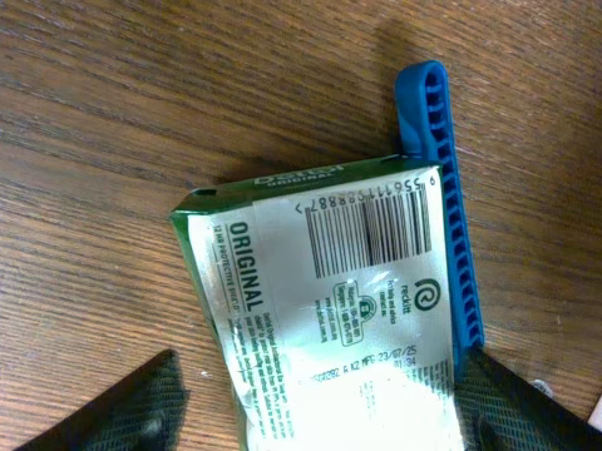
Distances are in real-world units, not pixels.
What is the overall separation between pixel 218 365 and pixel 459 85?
3.98 inches

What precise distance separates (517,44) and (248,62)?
7.2 centimetres

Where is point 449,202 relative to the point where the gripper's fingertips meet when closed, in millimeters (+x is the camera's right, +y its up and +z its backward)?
(33, 40, -5)

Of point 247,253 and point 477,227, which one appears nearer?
point 247,253

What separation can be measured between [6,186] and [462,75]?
115 millimetres

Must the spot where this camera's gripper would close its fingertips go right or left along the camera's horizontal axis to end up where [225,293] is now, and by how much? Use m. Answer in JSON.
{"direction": "left", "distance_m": 0.018}

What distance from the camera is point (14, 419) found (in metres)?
0.111

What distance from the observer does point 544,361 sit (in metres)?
0.132

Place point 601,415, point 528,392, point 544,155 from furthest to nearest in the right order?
1. point 601,415
2. point 544,155
3. point 528,392

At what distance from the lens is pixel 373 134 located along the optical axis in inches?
4.17

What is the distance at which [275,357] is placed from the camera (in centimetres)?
8.0

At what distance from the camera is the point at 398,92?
3.80 inches

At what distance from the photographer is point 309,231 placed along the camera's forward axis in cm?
7.6

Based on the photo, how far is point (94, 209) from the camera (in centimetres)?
10.1

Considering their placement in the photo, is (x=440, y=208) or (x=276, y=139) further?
(x=276, y=139)

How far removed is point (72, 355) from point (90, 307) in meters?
0.015

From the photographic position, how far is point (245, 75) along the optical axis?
9.8 centimetres

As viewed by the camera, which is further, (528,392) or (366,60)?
(366,60)

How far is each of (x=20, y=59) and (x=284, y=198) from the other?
0.224ft

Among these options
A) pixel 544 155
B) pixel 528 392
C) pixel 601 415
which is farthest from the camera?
pixel 601 415

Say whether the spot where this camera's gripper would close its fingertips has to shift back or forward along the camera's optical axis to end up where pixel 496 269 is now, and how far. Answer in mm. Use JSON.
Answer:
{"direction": "forward", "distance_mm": 26}

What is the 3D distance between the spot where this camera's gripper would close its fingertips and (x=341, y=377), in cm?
1.2

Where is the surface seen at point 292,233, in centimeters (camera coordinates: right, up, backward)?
(-0.1, -0.1, -7.6)

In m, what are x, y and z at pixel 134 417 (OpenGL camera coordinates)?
(-0.029, -0.034, -0.073)

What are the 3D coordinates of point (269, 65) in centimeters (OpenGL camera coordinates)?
(-0.8, 3.9, -9.9)

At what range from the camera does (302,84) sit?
0.330 ft

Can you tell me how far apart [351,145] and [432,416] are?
0.068m
